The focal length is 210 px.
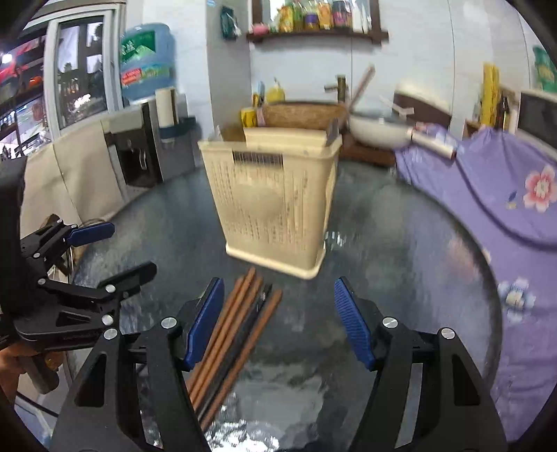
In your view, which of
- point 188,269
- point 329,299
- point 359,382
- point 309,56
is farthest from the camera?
point 309,56

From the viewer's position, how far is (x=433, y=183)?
22.54 inches

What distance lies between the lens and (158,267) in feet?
0.898

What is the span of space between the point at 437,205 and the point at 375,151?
38.3 centimetres

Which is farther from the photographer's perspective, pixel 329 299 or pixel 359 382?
pixel 329 299

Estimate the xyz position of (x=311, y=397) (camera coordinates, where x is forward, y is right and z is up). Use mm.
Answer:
(141, 29, -152)

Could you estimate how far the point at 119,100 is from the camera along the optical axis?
77.9cm

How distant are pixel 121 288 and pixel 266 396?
0.148 meters

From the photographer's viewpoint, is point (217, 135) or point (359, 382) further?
point (217, 135)

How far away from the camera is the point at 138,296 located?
229mm

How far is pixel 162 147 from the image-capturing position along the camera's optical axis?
0.820 m

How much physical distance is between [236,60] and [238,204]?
3.611ft

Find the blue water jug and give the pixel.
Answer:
(148, 59)

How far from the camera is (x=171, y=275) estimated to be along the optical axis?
26.2 centimetres

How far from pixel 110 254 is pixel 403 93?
1124 millimetres

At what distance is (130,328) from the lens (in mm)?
189

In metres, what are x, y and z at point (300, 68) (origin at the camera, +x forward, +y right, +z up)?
(0.948, 0.124, 0.860)

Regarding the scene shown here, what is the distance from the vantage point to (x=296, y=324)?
207 mm
